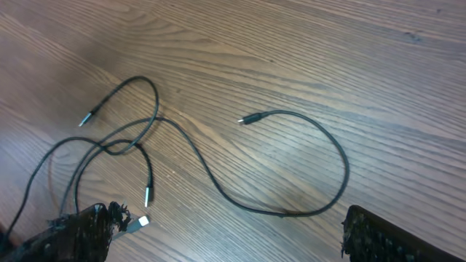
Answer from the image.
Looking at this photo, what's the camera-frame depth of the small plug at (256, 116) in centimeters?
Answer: 31.8 centimeters
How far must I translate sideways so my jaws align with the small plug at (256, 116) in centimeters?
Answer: Right by 3.3 centimeters
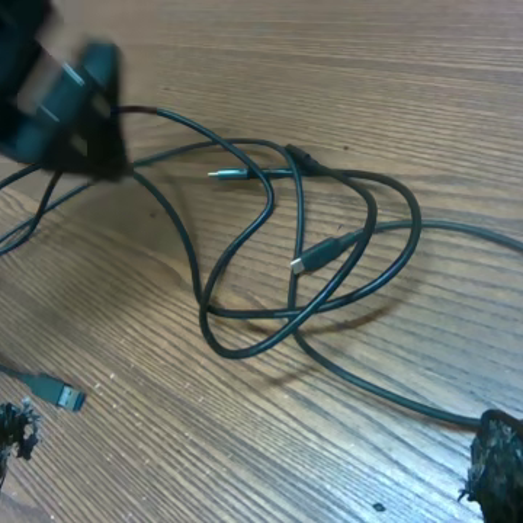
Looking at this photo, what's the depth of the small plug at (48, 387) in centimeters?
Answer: 30.0 centimeters
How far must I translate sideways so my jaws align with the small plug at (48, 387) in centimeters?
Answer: Left by 12.7 centimeters
